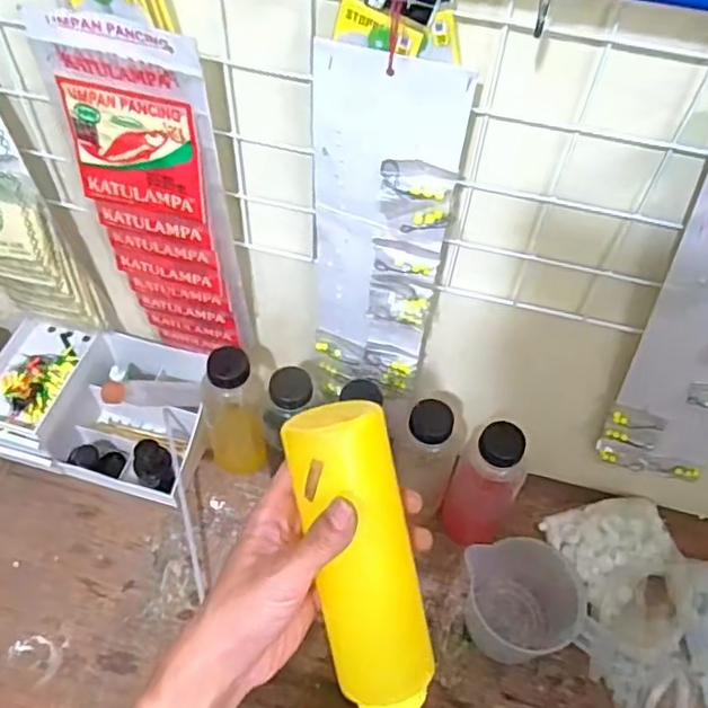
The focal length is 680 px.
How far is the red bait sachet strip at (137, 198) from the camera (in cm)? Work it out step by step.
Edges: (100, 6), (218, 344)
Actual span ~ 29.8 cm
Span in the image = sqrt((218 - 100)**2 + (344 - 6)**2) = 358 px
Depth = focal length * actual span / span in the image = 680 * 29.8 / 358 = 56.6 cm
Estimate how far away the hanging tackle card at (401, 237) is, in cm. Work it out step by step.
Edges: (397, 56), (397, 393)
Actual span ~ 26.8 cm
Span in the image = 393 - 56 = 337 px
Depth = focal length * actual span / span in the image = 680 * 26.8 / 337 = 54.1 cm
